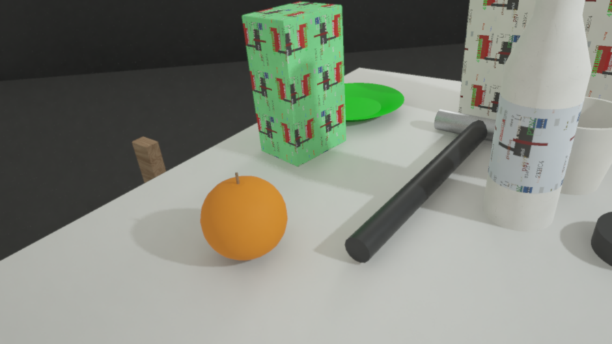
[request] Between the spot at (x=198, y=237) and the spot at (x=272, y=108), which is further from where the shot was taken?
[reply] the spot at (x=272, y=108)
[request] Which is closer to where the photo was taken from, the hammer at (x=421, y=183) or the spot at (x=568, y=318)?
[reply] the spot at (x=568, y=318)
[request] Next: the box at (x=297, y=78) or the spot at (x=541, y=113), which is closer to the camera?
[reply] the spot at (x=541, y=113)
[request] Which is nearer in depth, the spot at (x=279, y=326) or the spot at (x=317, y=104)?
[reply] the spot at (x=279, y=326)
